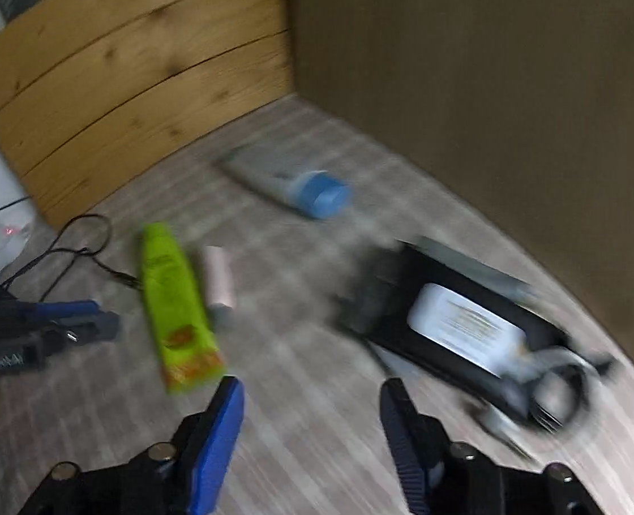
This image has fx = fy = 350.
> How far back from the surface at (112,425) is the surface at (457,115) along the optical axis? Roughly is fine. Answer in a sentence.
The camera's distance to the surface at (457,115) is greater than its distance to the surface at (112,425) by 5 centimetres.
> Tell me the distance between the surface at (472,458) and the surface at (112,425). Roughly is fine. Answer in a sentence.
The surface at (472,458) and the surface at (112,425) sit about 25 centimetres from each other.
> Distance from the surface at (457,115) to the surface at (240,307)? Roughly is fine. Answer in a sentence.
The straight-line distance between the surface at (240,307) and the surface at (457,115) is 24 centimetres.
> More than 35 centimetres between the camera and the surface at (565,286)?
nope
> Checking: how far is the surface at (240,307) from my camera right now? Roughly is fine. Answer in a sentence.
The camera's distance to the surface at (240,307) comes out to 26 centimetres.
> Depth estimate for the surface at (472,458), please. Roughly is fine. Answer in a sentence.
Looking through the camera, the surface at (472,458) is about 7 centimetres away.
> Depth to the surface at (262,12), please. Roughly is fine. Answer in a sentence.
The range from the camera to the surface at (262,12) is 36 centimetres.
